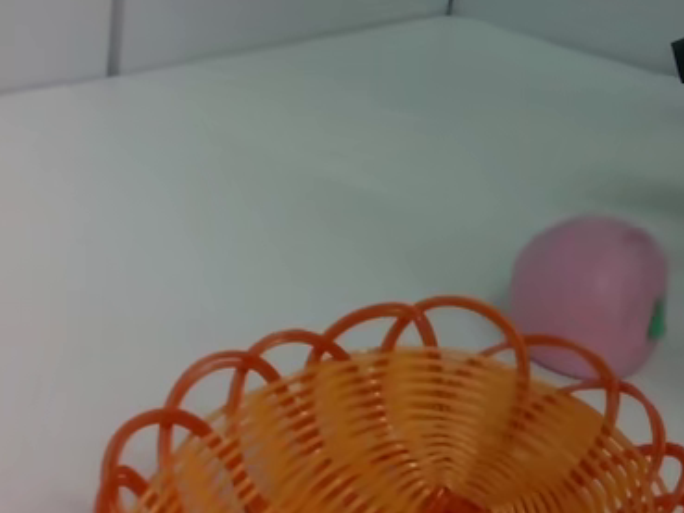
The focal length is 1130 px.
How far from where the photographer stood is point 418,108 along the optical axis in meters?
0.672

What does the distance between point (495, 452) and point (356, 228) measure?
185 millimetres

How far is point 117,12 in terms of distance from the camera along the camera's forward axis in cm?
61.5

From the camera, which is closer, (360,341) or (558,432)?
(558,432)

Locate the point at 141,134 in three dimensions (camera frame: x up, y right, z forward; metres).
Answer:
(0.060, -0.098, 0.557)

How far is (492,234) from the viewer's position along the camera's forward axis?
0.509 m

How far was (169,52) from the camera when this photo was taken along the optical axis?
0.661 meters

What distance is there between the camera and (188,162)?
53.3 centimetres

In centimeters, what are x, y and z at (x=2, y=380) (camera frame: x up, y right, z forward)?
(-3.7, -10.1, 35.0)

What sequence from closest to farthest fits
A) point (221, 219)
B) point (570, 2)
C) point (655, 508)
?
1. point (655, 508)
2. point (221, 219)
3. point (570, 2)

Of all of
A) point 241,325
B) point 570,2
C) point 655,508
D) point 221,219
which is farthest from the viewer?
point 570,2

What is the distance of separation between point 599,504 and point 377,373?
0.231ft

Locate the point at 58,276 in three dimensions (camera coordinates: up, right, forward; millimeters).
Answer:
(-7, -101, 415)

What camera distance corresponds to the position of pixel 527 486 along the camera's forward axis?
318 millimetres

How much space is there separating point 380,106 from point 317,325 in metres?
0.277

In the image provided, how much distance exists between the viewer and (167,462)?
268mm

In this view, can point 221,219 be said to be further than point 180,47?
No

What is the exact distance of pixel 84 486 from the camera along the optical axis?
0.311 m

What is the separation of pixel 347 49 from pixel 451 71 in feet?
0.239

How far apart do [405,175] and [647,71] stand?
1.215 feet

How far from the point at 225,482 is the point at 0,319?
0.136 meters

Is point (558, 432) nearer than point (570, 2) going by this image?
Yes

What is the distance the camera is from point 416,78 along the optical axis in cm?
73.1
